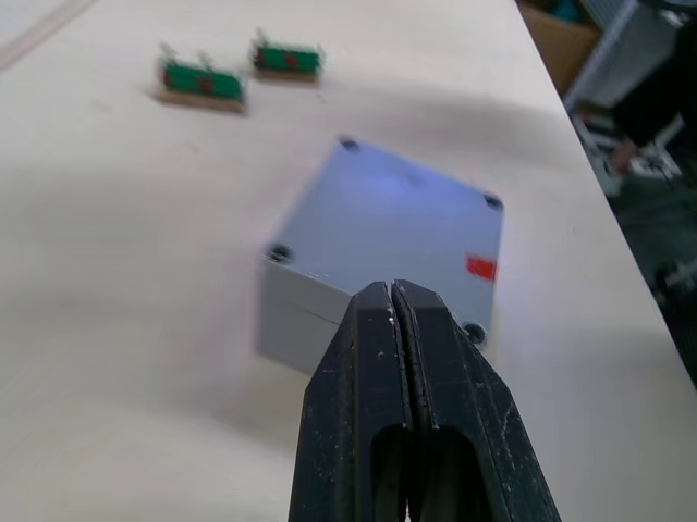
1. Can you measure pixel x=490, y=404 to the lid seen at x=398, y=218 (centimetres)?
Approx. 10.0 cm.
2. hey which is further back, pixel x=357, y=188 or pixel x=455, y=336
Pixel x=357, y=188.
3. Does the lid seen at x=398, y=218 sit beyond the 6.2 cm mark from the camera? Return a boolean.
True
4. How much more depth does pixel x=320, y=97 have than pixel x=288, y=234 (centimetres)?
Approx. 15.9 cm.
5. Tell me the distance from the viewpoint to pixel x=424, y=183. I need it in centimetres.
Approx. 17.2 cm.
